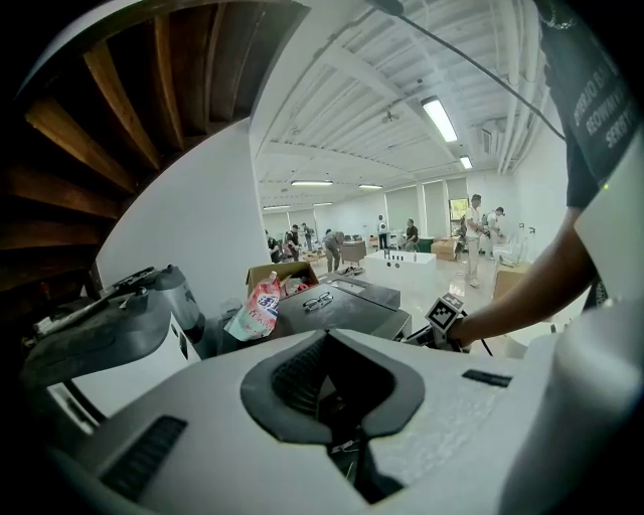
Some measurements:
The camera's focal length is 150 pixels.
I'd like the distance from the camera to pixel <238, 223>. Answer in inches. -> 56 inches.
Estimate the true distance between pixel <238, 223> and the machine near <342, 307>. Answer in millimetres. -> 1370 millimetres.
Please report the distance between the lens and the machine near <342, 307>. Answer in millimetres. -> 592 millimetres.
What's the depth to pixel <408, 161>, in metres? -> 3.28 metres.
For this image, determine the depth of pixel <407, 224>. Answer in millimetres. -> 4665 millimetres.
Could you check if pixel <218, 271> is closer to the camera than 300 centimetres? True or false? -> True.
